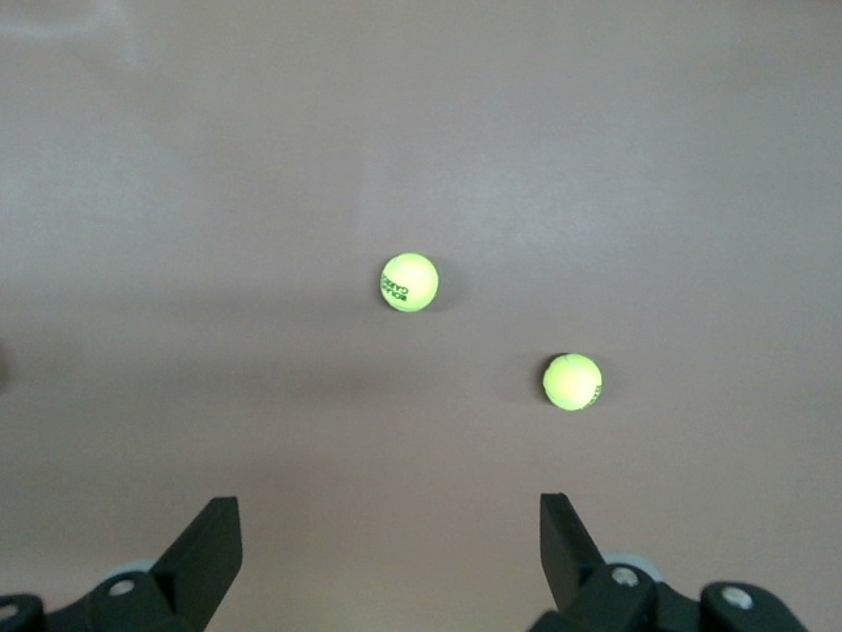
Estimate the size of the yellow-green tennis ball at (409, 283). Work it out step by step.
Real size ~ 6.7 cm
Opposite edges: (409, 253), (409, 311)
Size in the image = 311 - 253 = 58 px
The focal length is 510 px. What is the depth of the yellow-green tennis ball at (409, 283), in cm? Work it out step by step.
Distance = focal length * real size / size in the image = 510 * 6.7 / 58 = 58.9 cm
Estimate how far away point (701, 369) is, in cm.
64.6
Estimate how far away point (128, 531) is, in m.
0.693
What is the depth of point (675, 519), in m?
0.674
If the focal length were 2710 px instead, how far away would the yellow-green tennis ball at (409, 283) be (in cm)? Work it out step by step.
Distance = focal length * real size / size in the image = 2710 * 6.7 / 58 = 313.1 cm
